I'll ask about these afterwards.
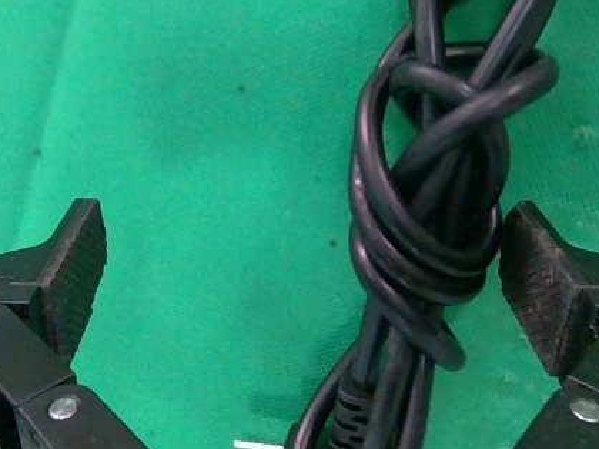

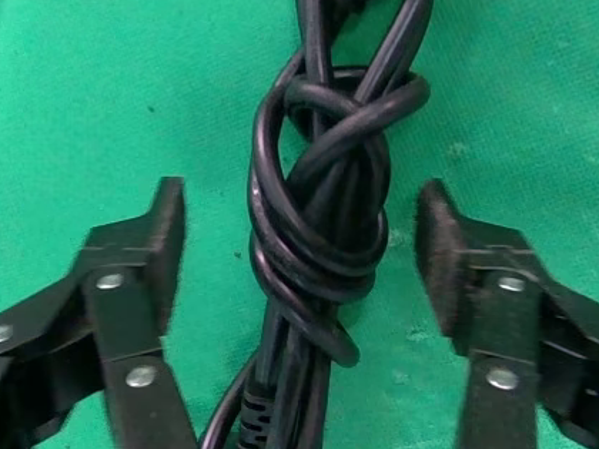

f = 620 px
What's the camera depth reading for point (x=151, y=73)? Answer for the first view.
17.9 centimetres or so.
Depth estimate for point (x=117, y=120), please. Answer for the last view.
That's 19.3 centimetres.
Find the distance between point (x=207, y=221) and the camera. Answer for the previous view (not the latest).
I'd estimate 18.8 centimetres.
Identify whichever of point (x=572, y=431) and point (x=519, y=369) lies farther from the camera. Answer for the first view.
It would be point (x=519, y=369).
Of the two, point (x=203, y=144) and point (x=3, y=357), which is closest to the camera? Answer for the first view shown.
Point (x=3, y=357) is nearer the lens.
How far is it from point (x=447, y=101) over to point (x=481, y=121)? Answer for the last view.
It's about 1.1 centimetres.
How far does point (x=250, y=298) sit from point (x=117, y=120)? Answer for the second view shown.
Best guess: 7.1 centimetres.
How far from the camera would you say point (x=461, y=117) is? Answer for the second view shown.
Looks like 17.0 centimetres.
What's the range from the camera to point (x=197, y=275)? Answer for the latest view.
Its depth is about 19.8 centimetres.
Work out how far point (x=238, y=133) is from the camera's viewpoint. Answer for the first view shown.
Point (x=238, y=133) sits about 17.8 centimetres away.
